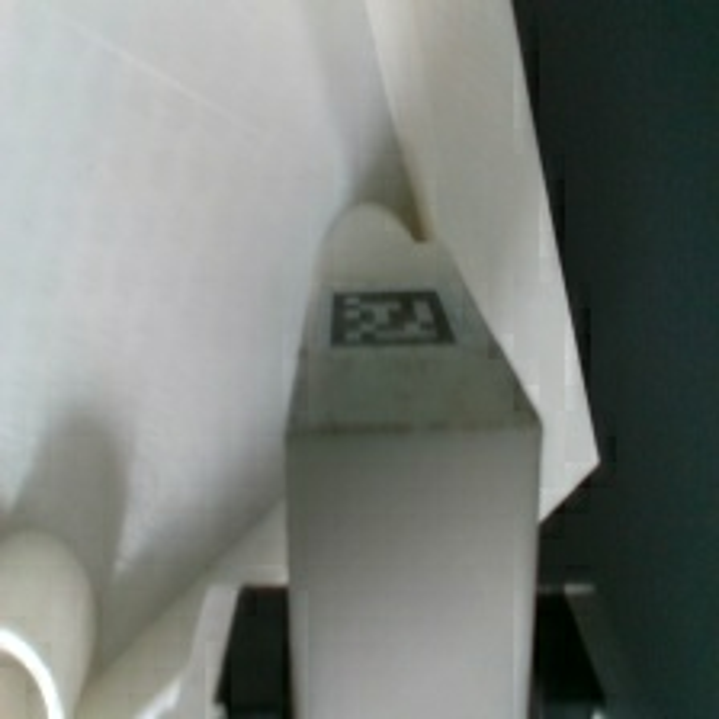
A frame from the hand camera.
depth of the surface at <146, 146>:
13.3 centimetres
est. distance the surface at <81, 377> to the surface at <146, 146>:
4.2 centimetres
the surface at <81, 377> depth:
14.3 centimetres
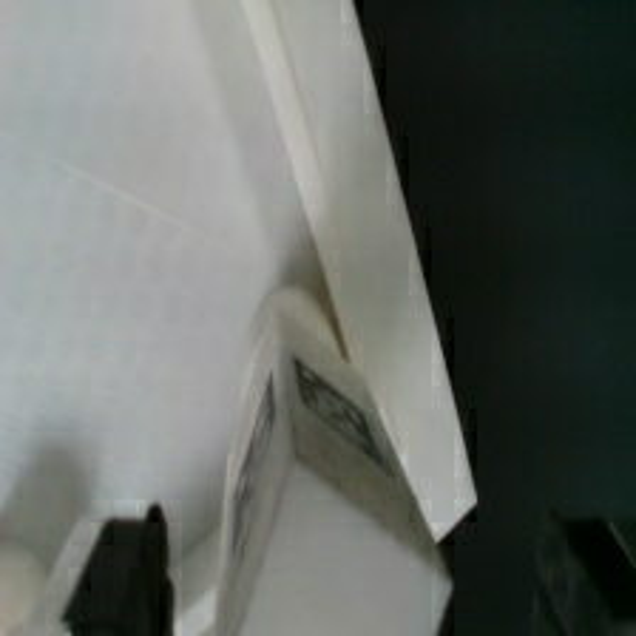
depth of the surface at <237, 467>:
11.1 centimetres
est. distance the surface at <347, 293> to the surface at <515, 248>:
7.4 centimetres
the surface at <495, 222> depth:
16.7 centimetres
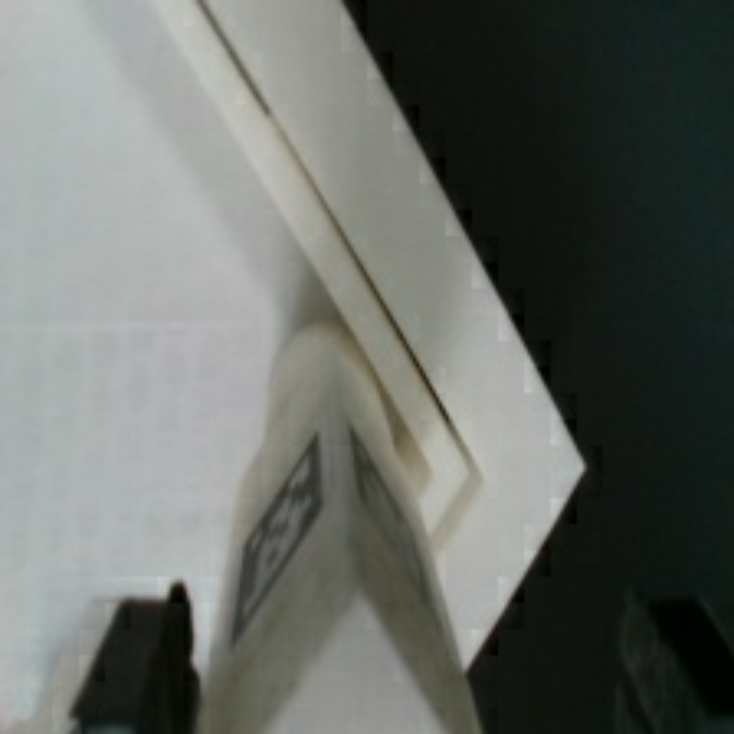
depth of the surface at <388, 571>:
7.3 centimetres
est. distance the surface at <575, 188> to the surface at <640, 624>:
8.7 centimetres
the surface at <640, 624> depth:
8.0 centimetres
